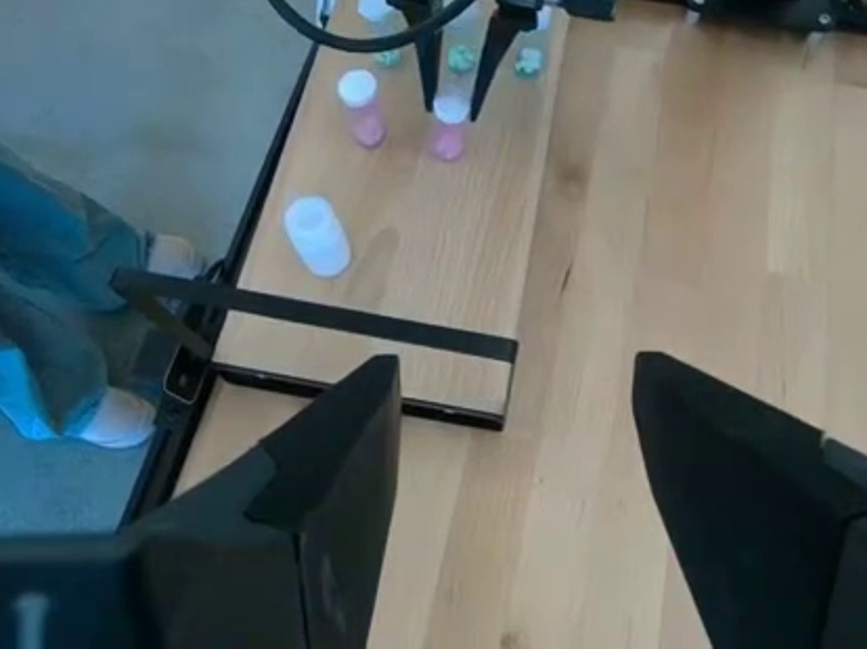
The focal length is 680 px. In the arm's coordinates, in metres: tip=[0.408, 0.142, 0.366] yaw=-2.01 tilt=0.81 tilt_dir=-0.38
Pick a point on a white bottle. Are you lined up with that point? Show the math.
White bottle: pixel (313, 229)
Going straight down, the gripper lands at: (515, 540)
Error right in the picture: about -0.121 m
Error up in the picture: about 0.174 m
Picture right, in the arm's axes = (cos(yaw), sin(yaw)) = (cos(-2.01), sin(-2.01)) = (-0.425, -0.905)
Picture up, in the arm's axes = (-sin(yaw), cos(yaw)) = (0.905, -0.425)
Move = error right * picture right + error up * picture up = -0.121 * (-0.425, -0.905) + 0.174 * (0.905, -0.425) = (0.209, 0.036) m
New position = tip + move = (0.408, 0.142) + (0.209, 0.036) = (0.617, 0.178) m
Distance to move = sqrt(0.209^2 + 0.036^2) = 0.212 m
Lined up (within 0.02 m)? 0.212 >= 0.02, so no
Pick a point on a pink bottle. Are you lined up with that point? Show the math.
Pink bottle: pixel (354, 82)
Going straight down, the gripper lands at: (515, 540)
Error right in the picture: about -0.101 m
Error up in the picture: about 0.284 m
Picture right, in the arm's axes = (cos(yaw), sin(yaw)) = (cos(-2.01), sin(-2.01)) = (-0.425, -0.905)
Picture up, in the arm's axes = (-sin(yaw), cos(yaw)) = (0.905, -0.425)
Move = error right * picture right + error up * picture up = -0.101 * (-0.425, -0.905) + 0.284 * (0.905, -0.425) = (0.300, -0.029) m
New position = tip + move = (0.408, 0.142) + (0.300, -0.029) = (0.708, 0.113) m
Distance to move = sqrt(0.300^2 + (-0.029)^2) = 0.301 m
Lined up (within 0.02 m)? 0.301 >= 0.02, so no
